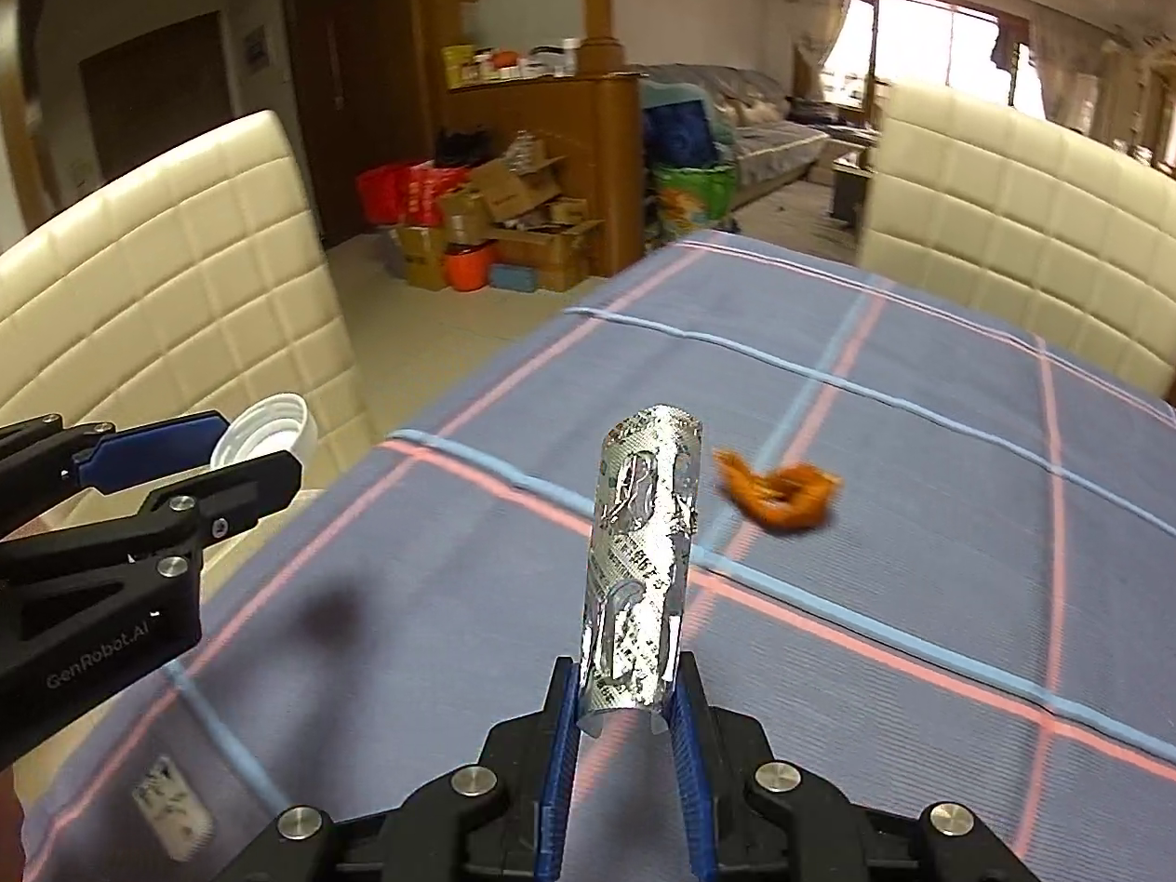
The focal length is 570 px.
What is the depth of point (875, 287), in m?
0.421
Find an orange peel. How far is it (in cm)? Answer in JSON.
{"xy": [782, 491], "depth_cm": 24.2}
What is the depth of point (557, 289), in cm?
215.2
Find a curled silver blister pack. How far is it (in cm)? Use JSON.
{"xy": [640, 547], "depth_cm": 11.5}
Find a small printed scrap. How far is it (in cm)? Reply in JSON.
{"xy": [173, 803], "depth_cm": 14.9}
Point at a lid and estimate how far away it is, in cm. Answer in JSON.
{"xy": [271, 428], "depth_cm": 16.7}
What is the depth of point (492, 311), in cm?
207.0
